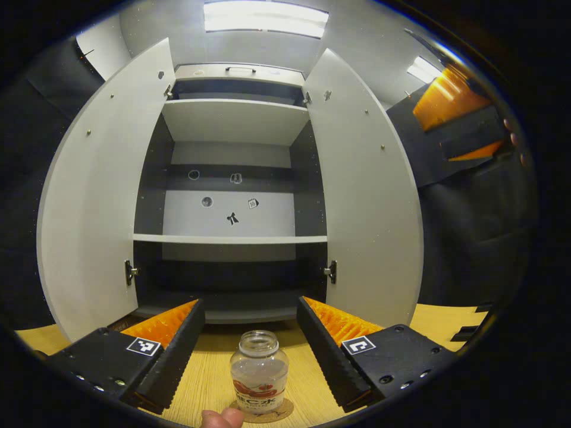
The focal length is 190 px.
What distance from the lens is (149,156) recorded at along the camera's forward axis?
0.388m

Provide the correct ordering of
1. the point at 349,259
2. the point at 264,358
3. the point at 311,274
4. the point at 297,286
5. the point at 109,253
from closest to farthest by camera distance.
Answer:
the point at 264,358
the point at 109,253
the point at 349,259
the point at 311,274
the point at 297,286

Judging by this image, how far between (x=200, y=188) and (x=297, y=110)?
45.1 centimetres

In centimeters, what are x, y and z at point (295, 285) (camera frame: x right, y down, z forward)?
(4.3, 28.8, 63.6)

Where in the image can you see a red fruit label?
(259, 390)

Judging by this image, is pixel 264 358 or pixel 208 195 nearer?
pixel 264 358

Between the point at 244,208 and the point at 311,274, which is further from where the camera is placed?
the point at 244,208

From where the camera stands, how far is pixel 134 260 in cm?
30.0

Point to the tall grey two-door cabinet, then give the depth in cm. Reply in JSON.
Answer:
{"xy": [234, 196], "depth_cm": 66.1}

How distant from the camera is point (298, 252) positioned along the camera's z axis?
0.641 m

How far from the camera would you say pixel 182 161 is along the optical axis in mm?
619

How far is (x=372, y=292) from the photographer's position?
28.7cm

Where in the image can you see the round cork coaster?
(268,418)

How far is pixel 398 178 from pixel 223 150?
63.0 centimetres

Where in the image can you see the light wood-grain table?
(210,380)

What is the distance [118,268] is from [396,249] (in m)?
0.461

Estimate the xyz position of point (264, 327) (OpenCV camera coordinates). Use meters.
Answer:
(-0.049, 0.410, 0.506)

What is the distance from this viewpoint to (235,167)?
0.675 meters

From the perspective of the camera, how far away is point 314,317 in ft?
0.365

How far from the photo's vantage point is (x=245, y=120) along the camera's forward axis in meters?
0.561

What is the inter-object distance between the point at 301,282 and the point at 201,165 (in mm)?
589
